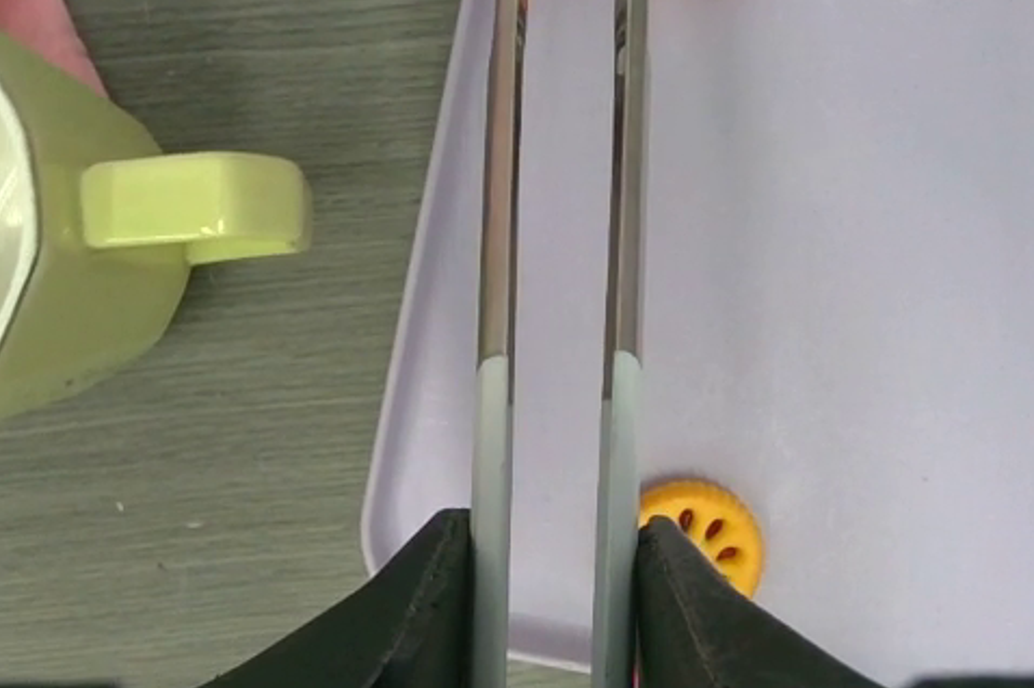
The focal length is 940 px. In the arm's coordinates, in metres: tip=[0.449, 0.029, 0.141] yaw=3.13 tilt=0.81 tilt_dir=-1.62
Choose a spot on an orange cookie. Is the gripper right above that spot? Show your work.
Orange cookie: at (704, 500)
Going straight down, the gripper lands at: (538, 456)
Error right in the image ≈ 0.047 m
Error up in the image ≈ -0.012 m
Image right, in the arm's axes = (cos(yaw), sin(yaw)) = (cos(3.13), sin(3.13)) = (-1.000, 0.012)
Image up, in the arm's axes = (-sin(yaw), cos(yaw)) = (-0.012, -1.000)
Move = error right * image right + error up * image up = 0.047 * (-1.000, 0.012) + (-0.012) * (-0.012, -1.000) = (-0.047, 0.013) m
New position = tip + move = (0.449, 0.029) + (-0.047, 0.013) = (0.402, 0.042) m
Distance to move = sqrt((-0.047)^2 + 0.013^2) = 0.049 m
Lined up (within 0.02 m)? 0.049 >= 0.02, so no
